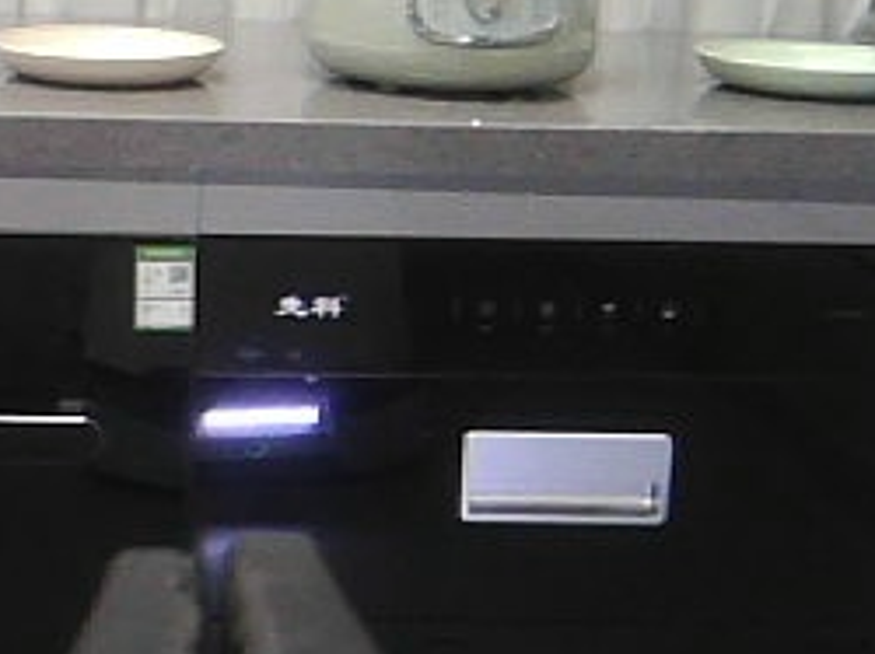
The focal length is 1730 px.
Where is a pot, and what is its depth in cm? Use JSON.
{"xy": [467, 8], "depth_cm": 133.1}
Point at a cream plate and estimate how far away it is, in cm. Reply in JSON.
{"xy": [771, 68], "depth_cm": 141.8}
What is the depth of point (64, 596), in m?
1.334
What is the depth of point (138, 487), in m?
1.325
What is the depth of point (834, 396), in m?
1.346
